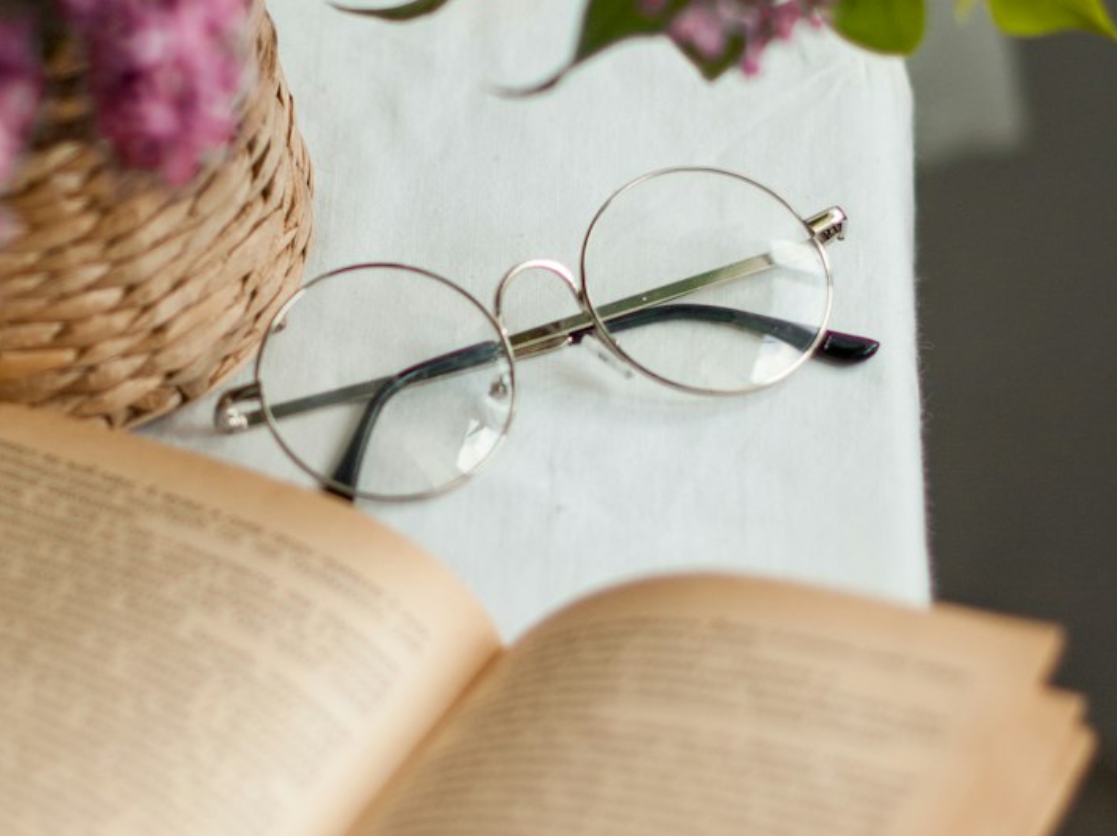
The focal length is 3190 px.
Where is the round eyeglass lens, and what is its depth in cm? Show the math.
Location: (706, 281)
Endpoints: (593, 224), (820, 337)
Apparent span = √((820 - 593)² + (337 - 224)²) = 254 px
Actual span ≈ 5.4 cm
Distance from the camera = focal length × actual span / apparent span = 3190 × 5.4 / 254 = 67.8 cm
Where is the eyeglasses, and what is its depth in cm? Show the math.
Location: (470, 353)
Endpoints: (216, 424), (842, 232)
Apparent span = √((842 - 216)² + (424 - 232)²) = 655 px
Actual span ≈ 13.7 cm
Distance from the camera = focal length × actual span / apparent span = 3190 × 13.7 / 655 = 66.7 cm
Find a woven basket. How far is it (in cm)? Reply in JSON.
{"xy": [55, 276], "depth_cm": 59.6}
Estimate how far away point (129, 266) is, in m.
0.604
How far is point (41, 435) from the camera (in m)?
0.610
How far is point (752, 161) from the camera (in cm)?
70.2
